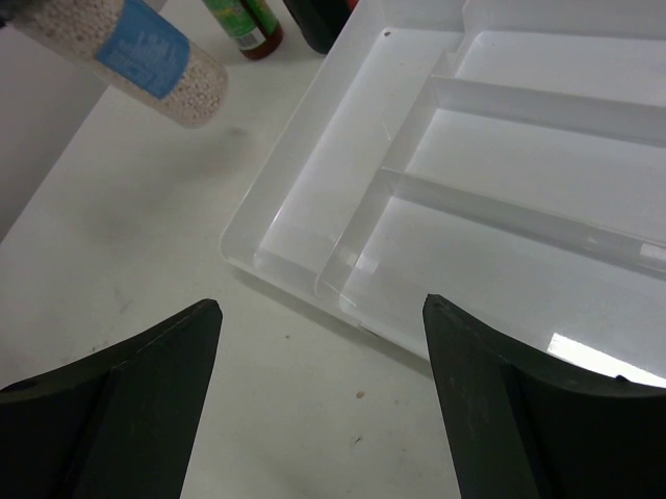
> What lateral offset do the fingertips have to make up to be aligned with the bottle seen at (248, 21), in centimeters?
Just about 7.9 cm to the left.
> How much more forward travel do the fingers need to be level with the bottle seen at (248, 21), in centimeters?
Approx. 35.6 cm.
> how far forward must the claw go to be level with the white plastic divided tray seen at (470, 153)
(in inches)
Roughly 6.4 in.
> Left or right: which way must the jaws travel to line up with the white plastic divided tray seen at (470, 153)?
For the white plastic divided tray seen at (470, 153), it's right.
